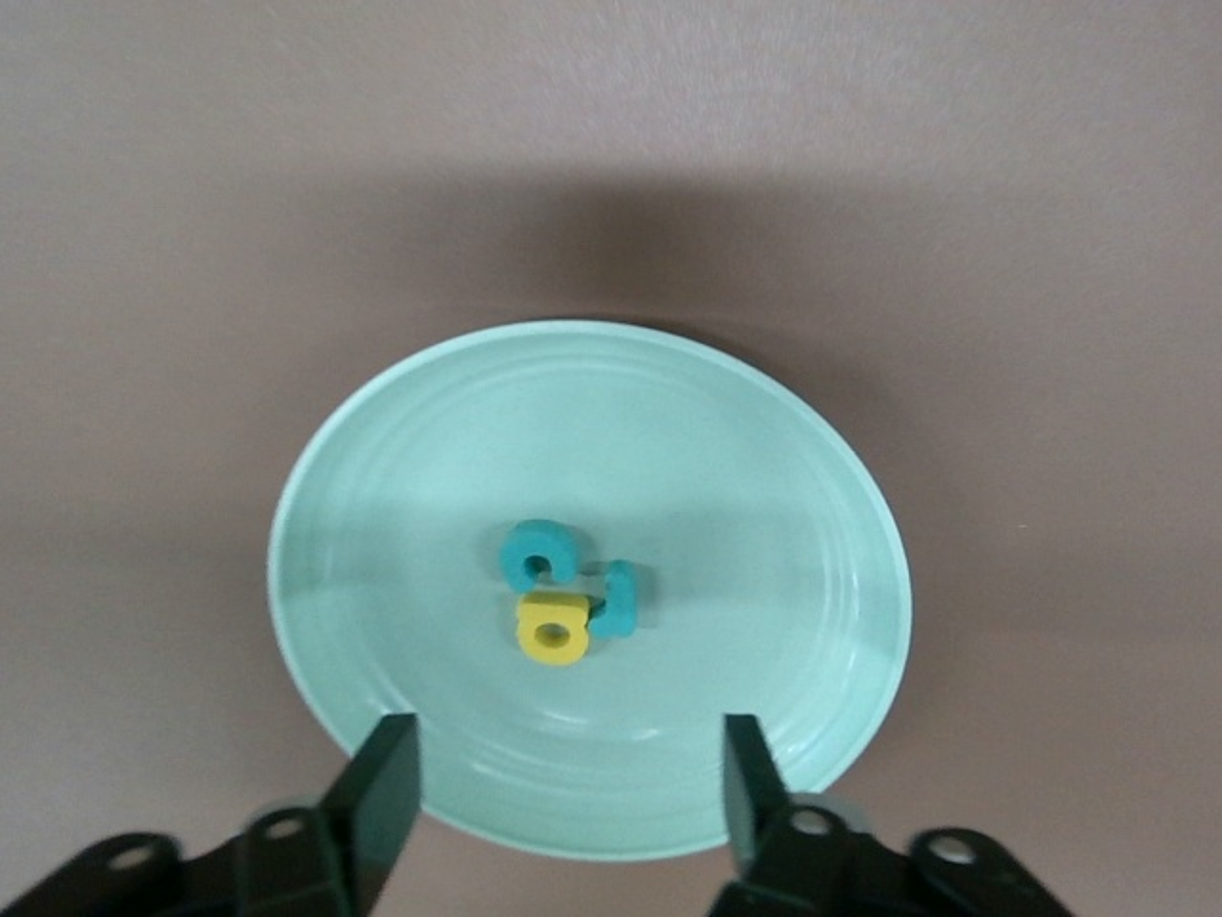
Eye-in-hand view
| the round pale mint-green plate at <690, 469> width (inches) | 7.5 |
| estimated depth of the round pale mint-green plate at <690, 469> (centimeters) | 22.5 |
